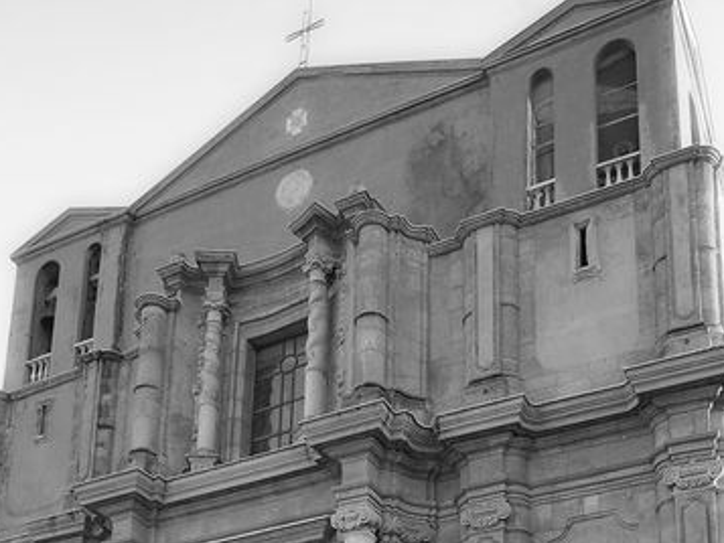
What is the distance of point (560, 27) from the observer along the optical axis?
21.0 m

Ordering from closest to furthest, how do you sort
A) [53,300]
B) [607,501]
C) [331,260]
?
[607,501] → [331,260] → [53,300]

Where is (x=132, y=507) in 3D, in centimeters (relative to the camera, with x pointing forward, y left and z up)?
(2072, 301, -310)

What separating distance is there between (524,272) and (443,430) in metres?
2.36

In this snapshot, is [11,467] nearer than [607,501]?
No

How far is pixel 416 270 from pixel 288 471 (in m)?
3.08

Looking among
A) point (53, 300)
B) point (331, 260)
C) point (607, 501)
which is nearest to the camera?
point (607, 501)

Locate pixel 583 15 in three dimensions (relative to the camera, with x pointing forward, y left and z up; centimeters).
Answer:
(2097, -292, 338)

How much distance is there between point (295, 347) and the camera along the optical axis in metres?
22.0

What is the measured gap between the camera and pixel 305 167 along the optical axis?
904 inches

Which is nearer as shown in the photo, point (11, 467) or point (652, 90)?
point (652, 90)

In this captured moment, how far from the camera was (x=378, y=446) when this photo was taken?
18.8 m

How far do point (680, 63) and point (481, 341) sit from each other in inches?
174

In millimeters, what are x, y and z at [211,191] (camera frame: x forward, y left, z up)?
(23778, 2242, 1194)

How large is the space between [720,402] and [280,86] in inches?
373

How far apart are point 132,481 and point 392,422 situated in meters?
3.95

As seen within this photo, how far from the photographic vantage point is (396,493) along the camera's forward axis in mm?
18887

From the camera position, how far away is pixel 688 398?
17152 mm

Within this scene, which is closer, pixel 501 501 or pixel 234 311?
pixel 501 501

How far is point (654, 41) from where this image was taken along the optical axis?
66.0 ft

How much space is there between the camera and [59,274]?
81.6ft

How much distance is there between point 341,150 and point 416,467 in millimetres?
5401

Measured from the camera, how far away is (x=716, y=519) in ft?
54.2
